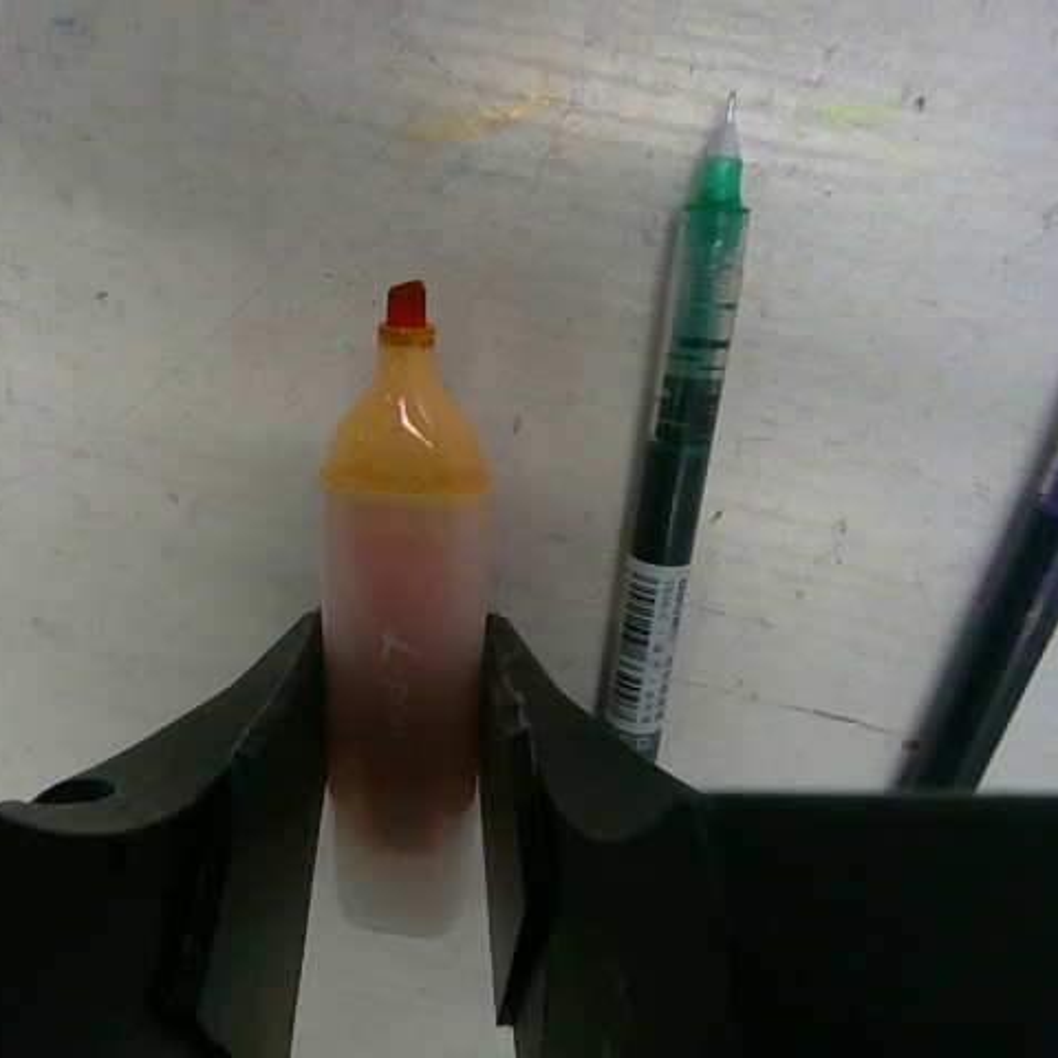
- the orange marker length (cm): 10.3
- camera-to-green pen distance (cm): 12.5
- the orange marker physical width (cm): 2.4
